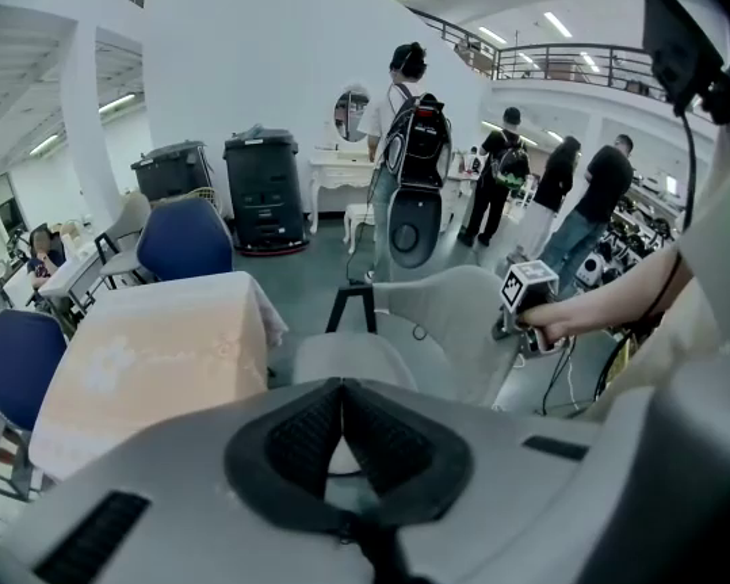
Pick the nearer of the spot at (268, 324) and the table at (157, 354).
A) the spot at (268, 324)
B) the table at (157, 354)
B
